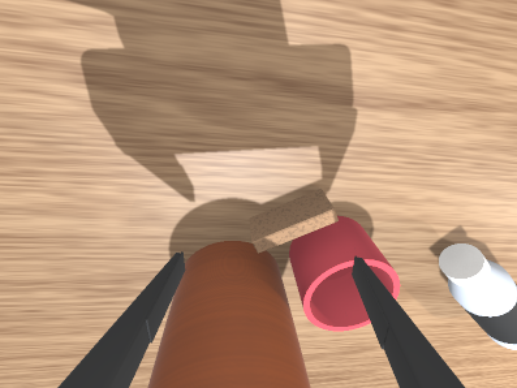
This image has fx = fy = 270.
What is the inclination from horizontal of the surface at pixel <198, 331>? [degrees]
88°

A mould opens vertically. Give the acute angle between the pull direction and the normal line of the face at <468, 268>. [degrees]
89°

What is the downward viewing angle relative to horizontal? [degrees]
62°

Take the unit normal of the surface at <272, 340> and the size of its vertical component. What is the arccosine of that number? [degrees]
88°

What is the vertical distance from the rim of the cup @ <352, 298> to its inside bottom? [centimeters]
4.2 centimeters

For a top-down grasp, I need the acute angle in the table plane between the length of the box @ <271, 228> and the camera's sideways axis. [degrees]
23°

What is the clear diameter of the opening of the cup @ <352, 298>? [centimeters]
5.5 centimeters

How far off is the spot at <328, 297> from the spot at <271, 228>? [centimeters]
8.1 centimeters

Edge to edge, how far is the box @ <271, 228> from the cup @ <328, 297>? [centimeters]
1.4 centimeters

